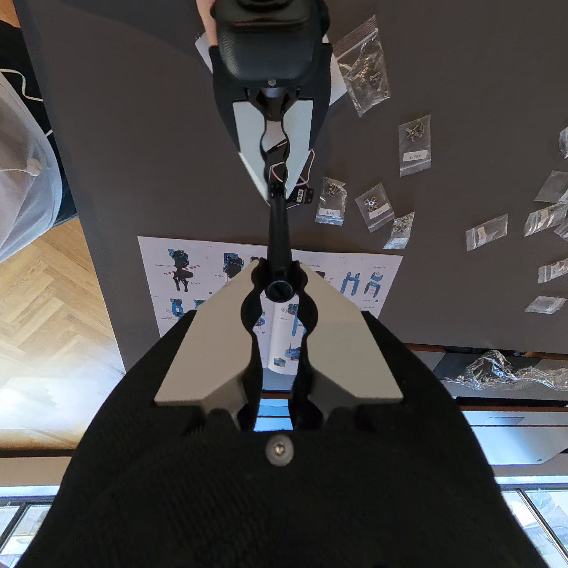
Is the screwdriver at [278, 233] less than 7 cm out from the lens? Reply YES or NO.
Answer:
NO
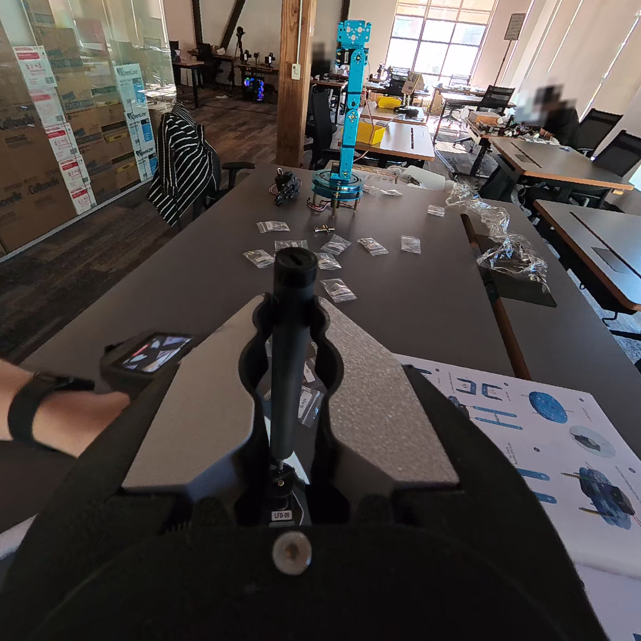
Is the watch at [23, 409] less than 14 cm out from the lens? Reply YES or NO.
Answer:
NO
